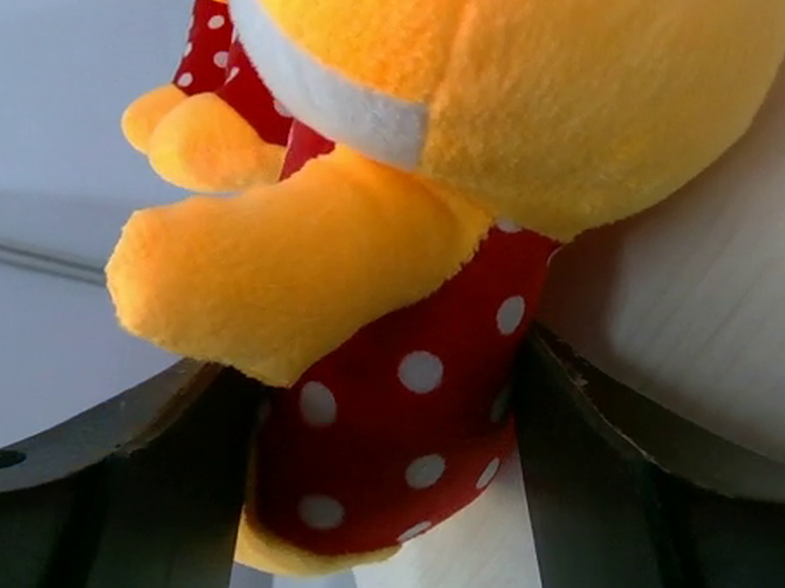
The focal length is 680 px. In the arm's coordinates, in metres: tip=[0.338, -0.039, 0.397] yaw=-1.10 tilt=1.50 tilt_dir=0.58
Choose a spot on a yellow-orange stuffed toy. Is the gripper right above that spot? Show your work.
Yellow-orange stuffed toy: pixel (516, 21)
Where the gripper would land: (503, 361)
Offset right in the image ≈ 0.074 m
Offset up in the image ≈ 0.008 m
Image right, in the arm's axes = (cos(yaw), sin(yaw)) = (cos(-1.10), sin(-1.10)) = (0.454, -0.891)
Image up, in the arm's axes = (-sin(yaw), cos(yaw)) = (0.891, 0.454)
Move = offset right × image right + offset up × image up = 0.074 × (0.454, -0.891) + 0.008 × (0.891, 0.454) = (0.041, -0.062) m
Target = tip + move = (0.338, -0.039) + (0.041, -0.062) = (0.379, -0.101) m
Length of the move = √(0.041² + (-0.062)²) = 0.074 m
Lined up (within 0.02 m)? 0.074 ≥ 0.02, so no
